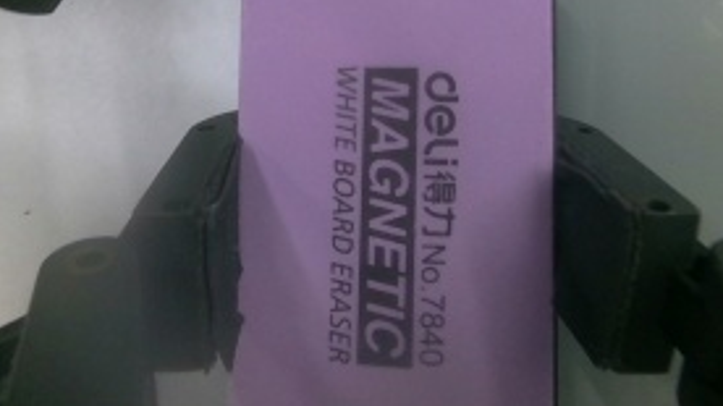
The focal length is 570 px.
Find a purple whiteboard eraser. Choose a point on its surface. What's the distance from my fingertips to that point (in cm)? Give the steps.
Where the fingertips would meet: pixel (382, 153), depth ≈ 11.2 cm
Purple whiteboard eraser: pixel (396, 127), depth ≈ 8.2 cm
Ahead = object depth - fingertip depth = 8.2 - 11.2 = -3.0 cm
Right of the fingertips ≈ 0.0 cm
Down from the fingertips ≈ -0.6 cm
Total distance = √(ahead² + right² + down²) = √((-3.0)² + 0.0² + (-0.6)²) = 3.1 cm
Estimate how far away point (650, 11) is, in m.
0.094
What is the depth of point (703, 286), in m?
0.063
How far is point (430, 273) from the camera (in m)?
0.081
